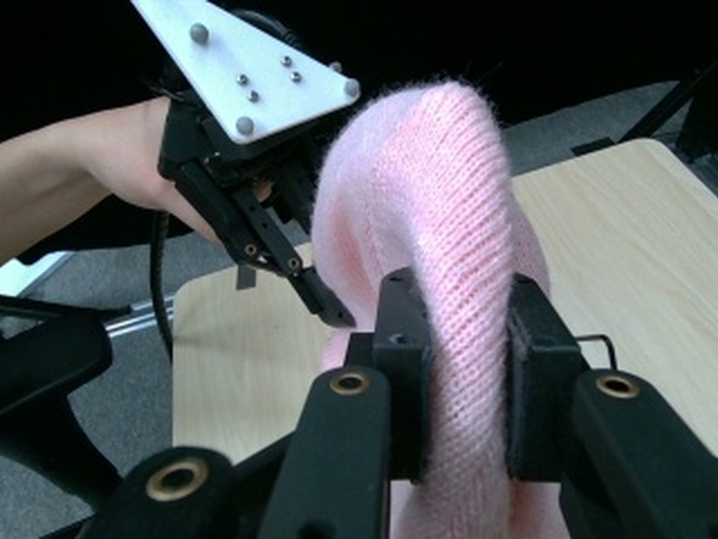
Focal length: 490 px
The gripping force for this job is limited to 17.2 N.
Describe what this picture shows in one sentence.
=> A black gripper holds a pink knitted item above a light wooden table while a person's hand with a second black gripper reaches in from the left.
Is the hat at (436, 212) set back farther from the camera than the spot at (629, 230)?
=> no
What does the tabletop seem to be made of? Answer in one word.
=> Wood
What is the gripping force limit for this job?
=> 17.2 N
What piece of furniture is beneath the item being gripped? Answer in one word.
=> Table
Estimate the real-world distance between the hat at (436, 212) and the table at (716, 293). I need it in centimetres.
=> 46.3 centimeters
